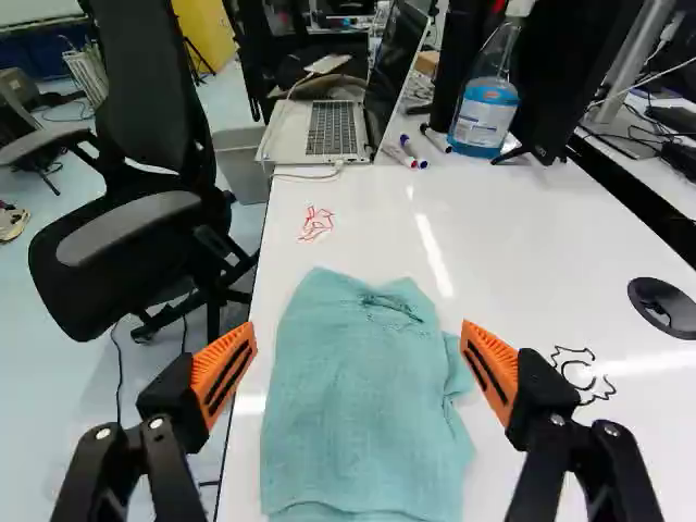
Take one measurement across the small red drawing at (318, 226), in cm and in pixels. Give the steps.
Physical span: about 4.1 cm
Edges: (305, 222), (330, 230)
Span in the image = sqrt((330 - 305)^2 + (230 - 222)^2) = 26 px
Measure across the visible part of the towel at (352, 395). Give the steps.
Physical span: about 16.3 cm
Edges: (269, 395), (455, 395)
Span in the image = 455 - 269 = 186 px
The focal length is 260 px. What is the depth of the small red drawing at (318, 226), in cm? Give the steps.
Depth = focal length * physical span / span in the image = 260 * 4.1 / 26 = 41.0 cm
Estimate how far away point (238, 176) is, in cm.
151.3
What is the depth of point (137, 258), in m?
0.631
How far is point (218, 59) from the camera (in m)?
3.447
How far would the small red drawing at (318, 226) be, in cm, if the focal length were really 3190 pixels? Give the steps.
Depth = focal length * physical span / span in the image = 3190 * 4.1 / 26 = 503.0 cm
